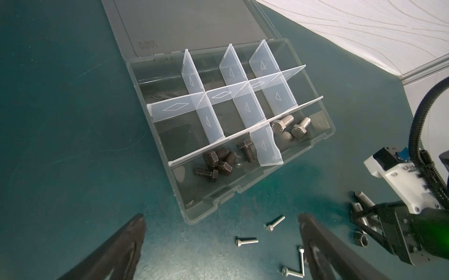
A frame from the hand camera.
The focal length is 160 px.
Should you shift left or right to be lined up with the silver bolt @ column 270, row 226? Right
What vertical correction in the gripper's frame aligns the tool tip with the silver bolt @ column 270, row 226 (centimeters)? 13.6 centimeters down
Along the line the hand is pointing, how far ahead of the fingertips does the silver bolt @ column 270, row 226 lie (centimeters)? About 9.4 centimeters
